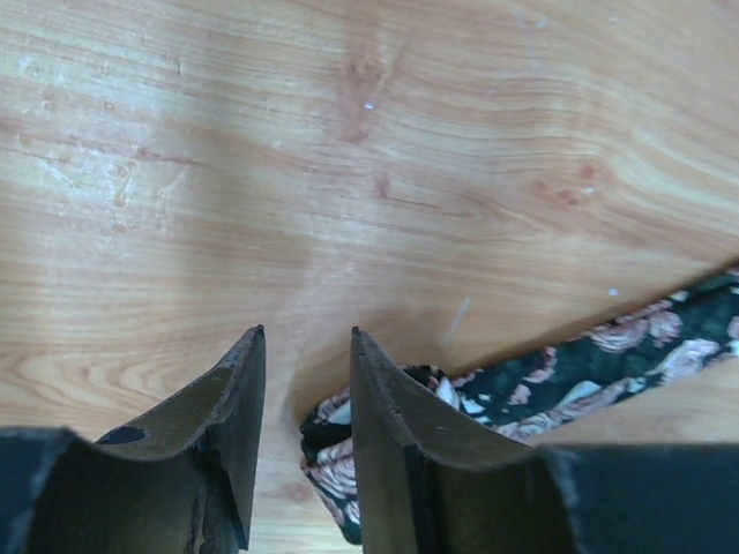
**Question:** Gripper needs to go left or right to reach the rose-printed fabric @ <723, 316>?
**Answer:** Right.

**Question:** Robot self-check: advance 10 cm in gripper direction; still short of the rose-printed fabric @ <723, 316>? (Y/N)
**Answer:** N.

